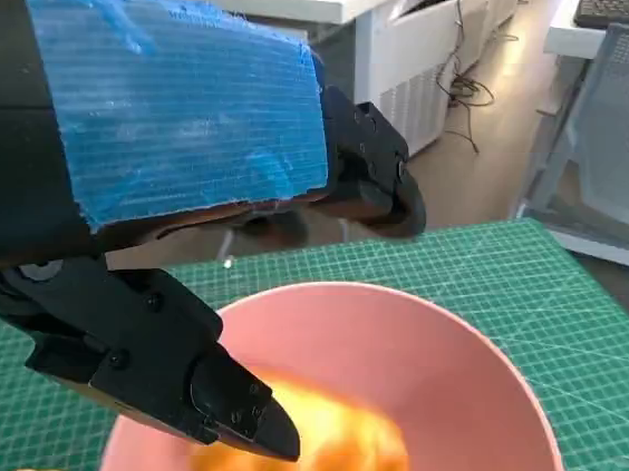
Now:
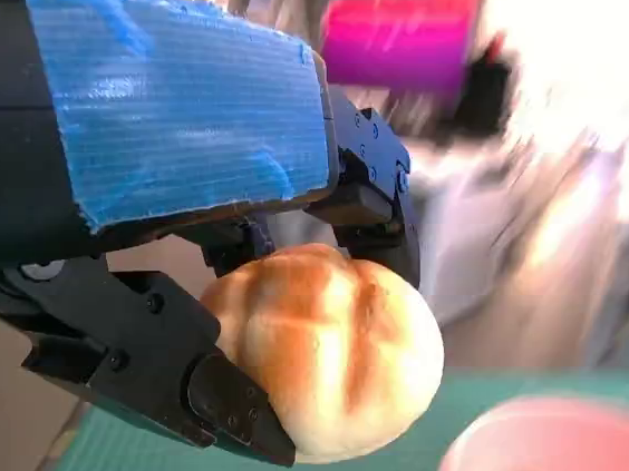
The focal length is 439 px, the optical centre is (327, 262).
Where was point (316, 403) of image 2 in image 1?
out of view
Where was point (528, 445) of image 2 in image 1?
[288, 351]
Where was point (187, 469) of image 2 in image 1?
out of view
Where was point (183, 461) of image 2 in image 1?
out of view
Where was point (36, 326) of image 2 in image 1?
on the gripper
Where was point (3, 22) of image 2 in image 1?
on the gripper
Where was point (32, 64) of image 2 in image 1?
on the gripper
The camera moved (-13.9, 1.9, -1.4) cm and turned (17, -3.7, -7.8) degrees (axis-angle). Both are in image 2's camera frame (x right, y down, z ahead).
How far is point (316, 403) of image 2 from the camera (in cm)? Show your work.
In image 1: out of view, so can't triangulate
Depth ~ 10.6 cm
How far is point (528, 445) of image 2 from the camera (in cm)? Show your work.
In image 1: (288, 351)
Lens distortion: small
Without the rotation = (288, 351) rotated by (-17, 3.7, 7.8) degrees = (291, 494)
Shift in x = 291 - 528 = -237 px
Pixels from centre = 291 - 327 = -36 px
Depth = (focal length * move right - pixels from centre * move ahead) / shift = (439 * (-13.9) - (-36) * (-1.4)) / (-237) = (-6102.1 - 50.4) / (-237) = -6152.5 / (-237) = 26.0 cm
